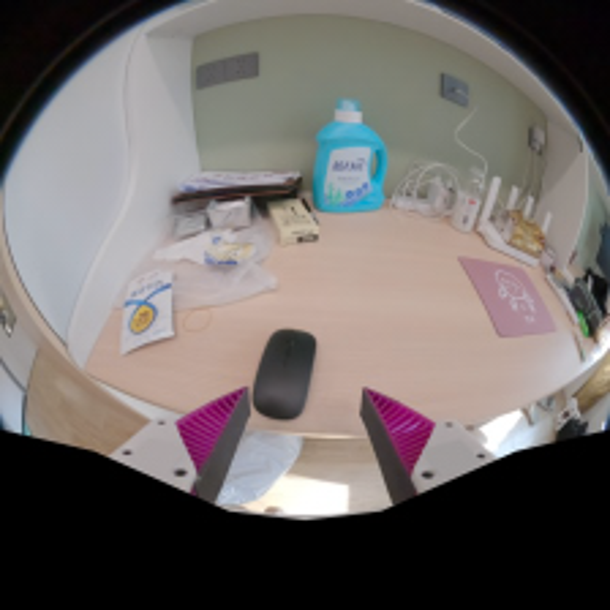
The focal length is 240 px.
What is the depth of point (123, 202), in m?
0.316
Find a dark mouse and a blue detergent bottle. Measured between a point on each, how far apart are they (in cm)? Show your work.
Dark mouse: pixel (287, 363), depth ≈ 24.6 cm
Blue detergent bottle: pixel (344, 181), depth ≈ 46.4 cm
Difference in the image plane ≈ 34.5 cm
Depth difference = 46.4 − 24.6 = 21.8 cm
Distance = √(difference in the image plane² + depth difference²) = √(34.5² + 21.8²) = 40.8 cm
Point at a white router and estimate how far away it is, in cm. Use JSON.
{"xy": [486, 227], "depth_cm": 48.2}
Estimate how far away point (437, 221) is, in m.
0.532
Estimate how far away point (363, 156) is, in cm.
42.8
